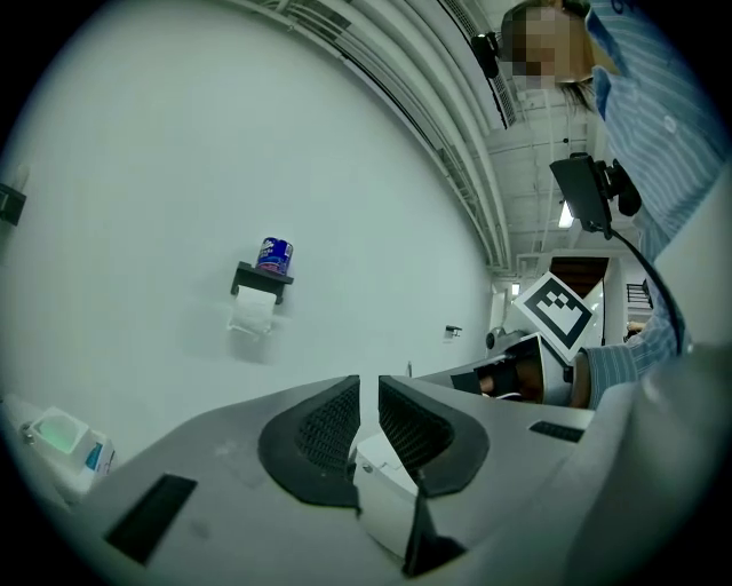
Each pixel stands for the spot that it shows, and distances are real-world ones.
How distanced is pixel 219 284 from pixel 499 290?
5.467 m

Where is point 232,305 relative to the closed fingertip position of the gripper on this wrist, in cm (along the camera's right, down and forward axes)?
(-43.8, -1.3, 35.2)

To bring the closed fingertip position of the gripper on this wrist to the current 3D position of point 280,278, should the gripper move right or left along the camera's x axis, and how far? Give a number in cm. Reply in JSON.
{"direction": "left", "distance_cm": 27.7}

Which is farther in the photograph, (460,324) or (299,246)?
(460,324)

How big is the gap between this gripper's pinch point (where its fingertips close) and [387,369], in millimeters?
982

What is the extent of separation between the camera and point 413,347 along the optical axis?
3.949ft

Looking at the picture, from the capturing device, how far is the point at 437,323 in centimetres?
150.0

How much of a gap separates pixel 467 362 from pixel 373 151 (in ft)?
9.631

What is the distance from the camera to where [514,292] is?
12.415 feet

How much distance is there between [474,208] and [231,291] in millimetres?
2673

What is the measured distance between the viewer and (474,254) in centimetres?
250.7

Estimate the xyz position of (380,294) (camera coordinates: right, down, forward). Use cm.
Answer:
(6.1, 1.3, 94.4)

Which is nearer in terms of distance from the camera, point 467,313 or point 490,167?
point 490,167

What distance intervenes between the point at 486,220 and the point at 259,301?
271.5cm

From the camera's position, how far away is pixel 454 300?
182.4cm

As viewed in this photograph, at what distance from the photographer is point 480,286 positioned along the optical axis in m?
2.903

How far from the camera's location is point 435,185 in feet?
4.916

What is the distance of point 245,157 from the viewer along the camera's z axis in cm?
44.2

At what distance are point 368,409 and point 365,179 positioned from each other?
1.297 meters

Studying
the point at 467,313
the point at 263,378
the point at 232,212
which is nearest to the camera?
the point at 232,212

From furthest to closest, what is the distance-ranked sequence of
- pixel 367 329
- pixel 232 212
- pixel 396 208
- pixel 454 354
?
pixel 454 354, pixel 396 208, pixel 367 329, pixel 232 212

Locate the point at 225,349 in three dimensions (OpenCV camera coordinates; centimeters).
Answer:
(-45.3, 18.2, 44.0)

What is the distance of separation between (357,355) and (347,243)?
54.6cm

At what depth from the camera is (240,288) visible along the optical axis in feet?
1.341

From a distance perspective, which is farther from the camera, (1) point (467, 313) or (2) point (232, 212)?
(1) point (467, 313)

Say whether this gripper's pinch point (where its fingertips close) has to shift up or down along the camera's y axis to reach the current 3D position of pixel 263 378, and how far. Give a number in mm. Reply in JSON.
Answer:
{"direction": "down", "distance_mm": 251}

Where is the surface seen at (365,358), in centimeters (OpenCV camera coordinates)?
(-1.9, 34.7, 86.6)
